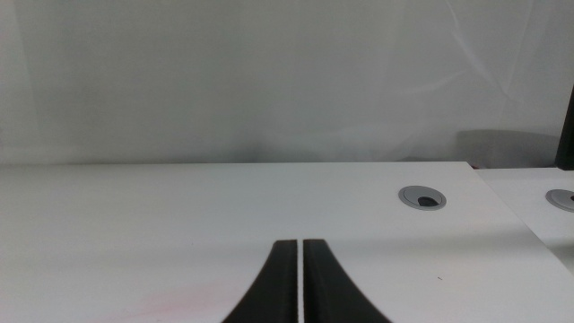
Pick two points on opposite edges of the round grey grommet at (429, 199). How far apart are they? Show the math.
True size ~ 5.7 cm
Opposite edges: (399, 194), (446, 202)
Size in the image = sqrt((446 - 399)**2 + (202 - 194)**2) = 48 px
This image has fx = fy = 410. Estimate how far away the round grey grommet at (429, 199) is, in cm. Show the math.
Depth = focal length * true size / size in the image = 410 * 5.7 / 48 = 48.7 cm
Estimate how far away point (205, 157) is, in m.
0.604
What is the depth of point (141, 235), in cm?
43.7
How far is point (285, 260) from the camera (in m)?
0.100
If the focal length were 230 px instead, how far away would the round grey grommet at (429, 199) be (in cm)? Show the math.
Depth = focal length * true size / size in the image = 230 * 5.7 / 48 = 27.3 cm
